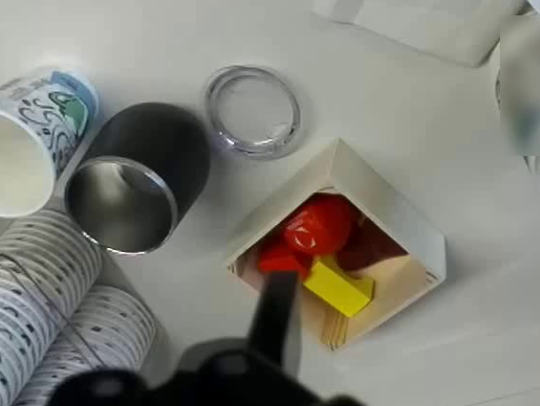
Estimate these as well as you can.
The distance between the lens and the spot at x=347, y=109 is 55.2 centimetres.
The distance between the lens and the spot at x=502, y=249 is 59.2 centimetres.
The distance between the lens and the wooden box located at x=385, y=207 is 54.9 centimetres.
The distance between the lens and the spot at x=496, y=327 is 64.1 centimetres.
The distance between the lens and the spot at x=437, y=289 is 62.9 centimetres.
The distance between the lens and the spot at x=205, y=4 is 53.3 centimetres.
